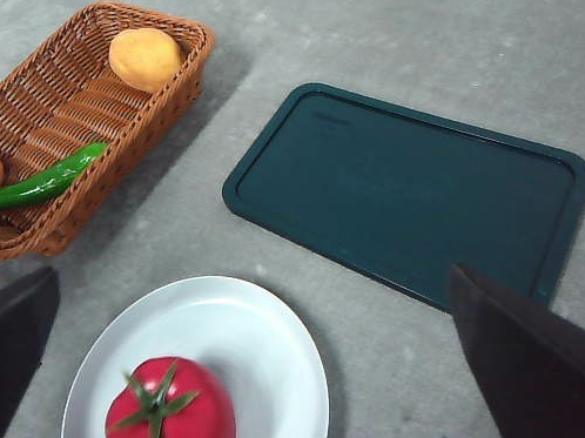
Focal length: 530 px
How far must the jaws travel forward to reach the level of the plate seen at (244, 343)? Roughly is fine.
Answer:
21 cm
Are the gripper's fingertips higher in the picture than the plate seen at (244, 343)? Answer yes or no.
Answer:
yes
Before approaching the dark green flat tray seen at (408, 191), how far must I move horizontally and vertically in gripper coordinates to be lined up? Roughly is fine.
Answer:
right 13 cm and down 11 cm
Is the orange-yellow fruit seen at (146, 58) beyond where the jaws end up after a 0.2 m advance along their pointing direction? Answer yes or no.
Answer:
yes
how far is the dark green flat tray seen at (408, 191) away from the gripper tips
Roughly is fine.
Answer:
34 cm
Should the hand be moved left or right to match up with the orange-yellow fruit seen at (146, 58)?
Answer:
left
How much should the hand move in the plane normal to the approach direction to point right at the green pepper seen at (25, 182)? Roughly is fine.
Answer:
left 21 cm and down 13 cm
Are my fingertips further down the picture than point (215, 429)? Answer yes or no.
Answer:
no
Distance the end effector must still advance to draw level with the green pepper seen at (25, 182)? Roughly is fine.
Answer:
35 cm
